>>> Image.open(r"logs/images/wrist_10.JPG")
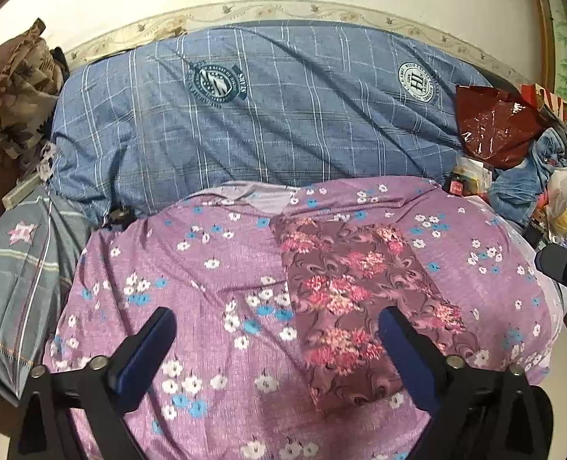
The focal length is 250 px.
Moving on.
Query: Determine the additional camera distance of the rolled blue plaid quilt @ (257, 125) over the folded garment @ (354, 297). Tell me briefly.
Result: Roughly 24 centimetres farther from the camera.
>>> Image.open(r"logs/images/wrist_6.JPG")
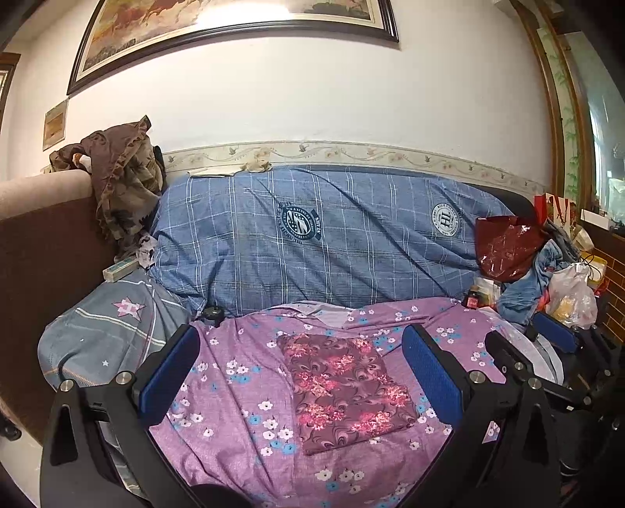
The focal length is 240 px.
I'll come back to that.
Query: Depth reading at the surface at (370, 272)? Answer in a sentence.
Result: The depth is 74 centimetres.
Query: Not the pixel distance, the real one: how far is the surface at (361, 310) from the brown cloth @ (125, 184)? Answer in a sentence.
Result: That's roughly 85 centimetres.
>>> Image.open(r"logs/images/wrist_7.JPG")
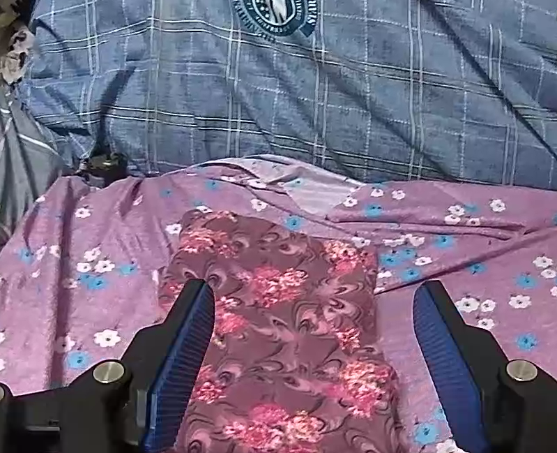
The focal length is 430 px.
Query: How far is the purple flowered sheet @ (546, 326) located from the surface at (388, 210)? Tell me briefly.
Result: Around 25 centimetres.
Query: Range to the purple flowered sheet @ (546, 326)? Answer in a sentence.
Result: The purple flowered sheet @ (546, 326) sits about 39 centimetres away.
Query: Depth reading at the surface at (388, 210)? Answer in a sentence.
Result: The depth is 55 centimetres.
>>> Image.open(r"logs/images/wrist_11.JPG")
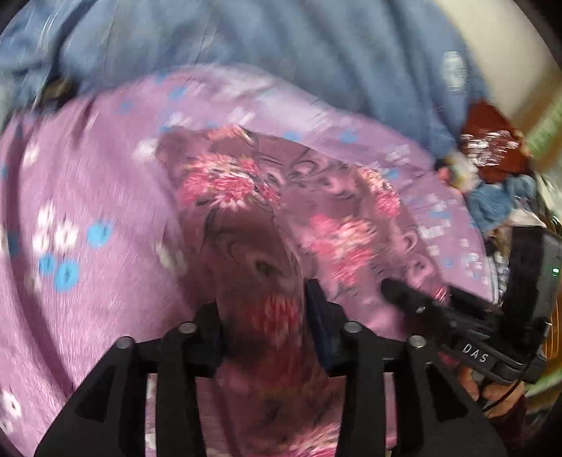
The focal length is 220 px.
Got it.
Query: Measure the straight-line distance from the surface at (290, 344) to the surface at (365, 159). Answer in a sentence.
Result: It comes to 29 centimetres.
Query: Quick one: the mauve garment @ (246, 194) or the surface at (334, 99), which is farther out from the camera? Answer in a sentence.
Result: The surface at (334, 99) is the farther one.
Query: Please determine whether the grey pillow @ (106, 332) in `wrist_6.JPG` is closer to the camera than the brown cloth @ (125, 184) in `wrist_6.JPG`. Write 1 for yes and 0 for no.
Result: 1
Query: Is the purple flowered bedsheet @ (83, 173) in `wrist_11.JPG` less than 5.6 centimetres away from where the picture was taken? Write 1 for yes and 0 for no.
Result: 0
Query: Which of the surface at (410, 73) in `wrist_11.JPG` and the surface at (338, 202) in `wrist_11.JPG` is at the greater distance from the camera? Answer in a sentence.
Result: The surface at (410, 73) in `wrist_11.JPG` sits farther back.
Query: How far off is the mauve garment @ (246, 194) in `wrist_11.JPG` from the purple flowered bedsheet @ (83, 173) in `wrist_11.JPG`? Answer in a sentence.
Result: My estimate is 15 centimetres.
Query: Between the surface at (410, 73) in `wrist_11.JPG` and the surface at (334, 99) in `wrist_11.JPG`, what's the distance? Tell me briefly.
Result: Approximately 20 centimetres.
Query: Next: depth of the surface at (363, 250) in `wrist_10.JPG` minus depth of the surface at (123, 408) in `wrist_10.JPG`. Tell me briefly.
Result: 32 centimetres, approximately.
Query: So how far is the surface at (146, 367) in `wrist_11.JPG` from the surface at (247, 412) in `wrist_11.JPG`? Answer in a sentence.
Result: I get 5 centimetres.
